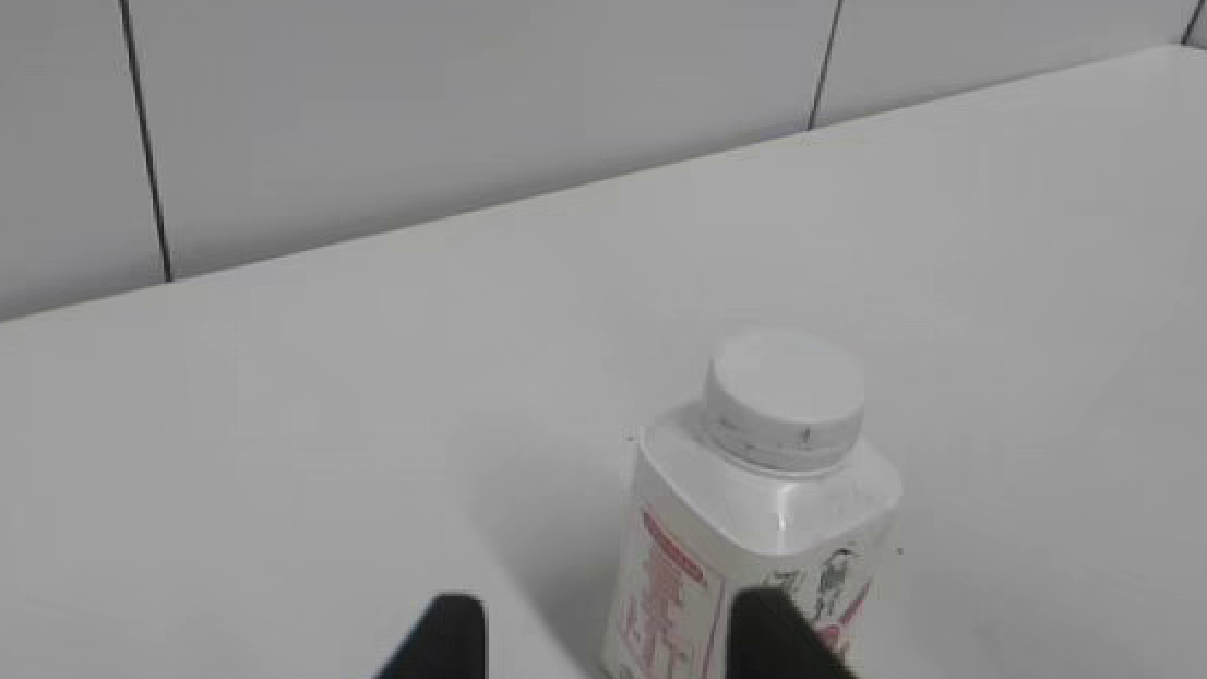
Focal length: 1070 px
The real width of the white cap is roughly 3.8 cm.
